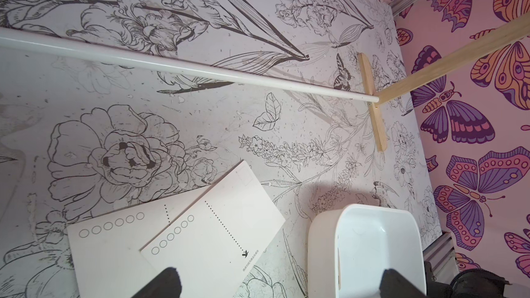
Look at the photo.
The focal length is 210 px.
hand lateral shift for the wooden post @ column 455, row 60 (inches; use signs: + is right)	+12
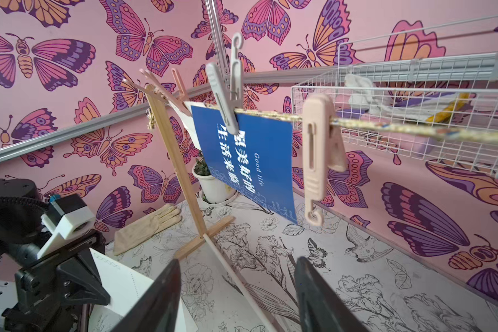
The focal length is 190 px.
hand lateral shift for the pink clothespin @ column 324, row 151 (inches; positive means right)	+2
